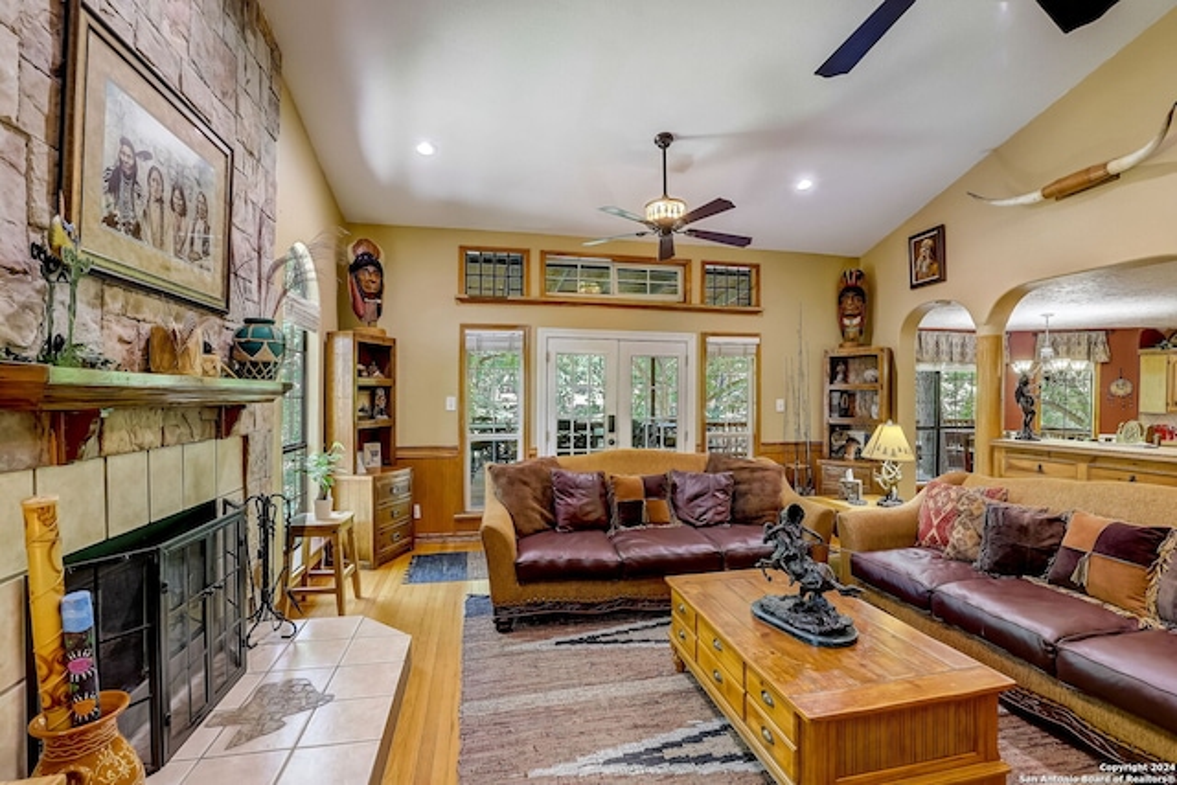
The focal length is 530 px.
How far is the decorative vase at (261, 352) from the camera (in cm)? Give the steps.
Edges: (258, 317), (258, 379)
True size ≈ 28.7 cm
Apparent size = 379 - 317 = 62 px
Distance from the camera = focal length × true size / apparent size = 530 × 28.7 / 62 = 245.3 cm
